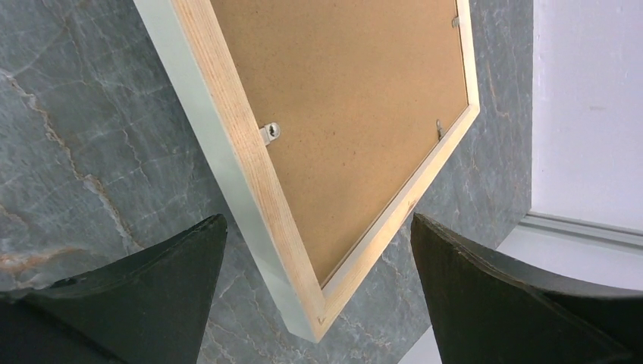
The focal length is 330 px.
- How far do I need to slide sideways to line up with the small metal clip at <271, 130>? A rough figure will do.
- 1 in left.
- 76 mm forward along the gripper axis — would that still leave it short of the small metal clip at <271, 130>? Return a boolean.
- False
